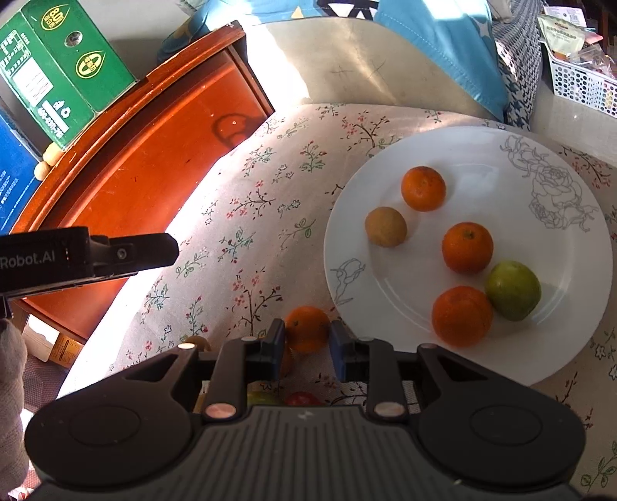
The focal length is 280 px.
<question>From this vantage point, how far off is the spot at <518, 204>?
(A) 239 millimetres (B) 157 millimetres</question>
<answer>(B)</answer>
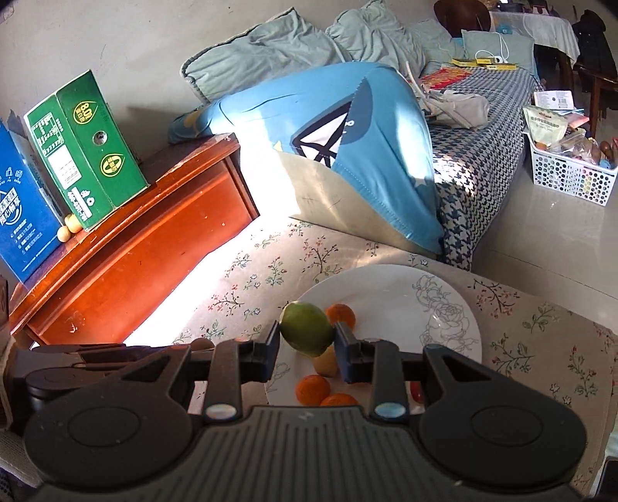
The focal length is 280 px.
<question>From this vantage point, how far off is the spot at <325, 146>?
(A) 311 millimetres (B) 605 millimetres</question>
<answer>(A)</answer>
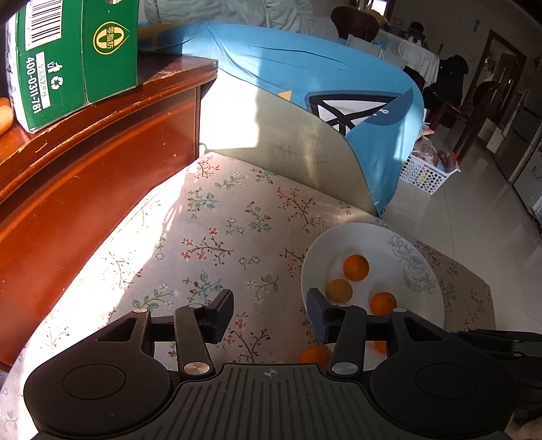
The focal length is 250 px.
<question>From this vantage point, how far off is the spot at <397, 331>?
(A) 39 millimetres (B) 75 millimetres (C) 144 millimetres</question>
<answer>(B)</answer>
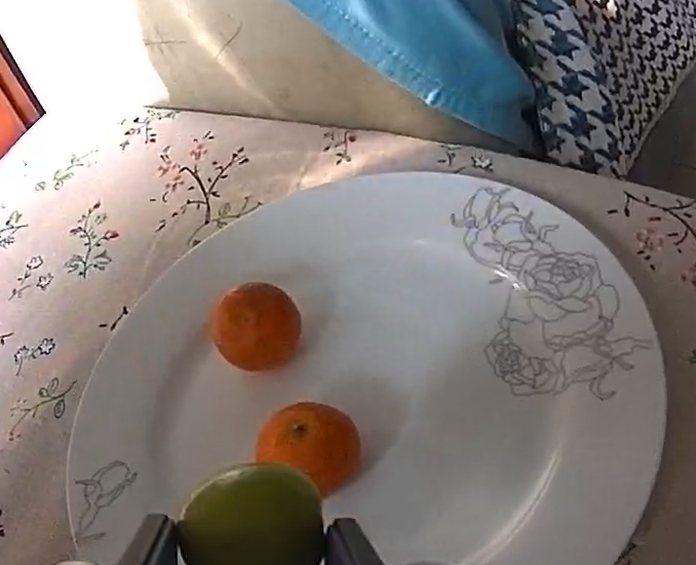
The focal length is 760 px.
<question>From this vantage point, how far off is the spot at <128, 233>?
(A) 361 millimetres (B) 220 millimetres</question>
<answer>(A)</answer>
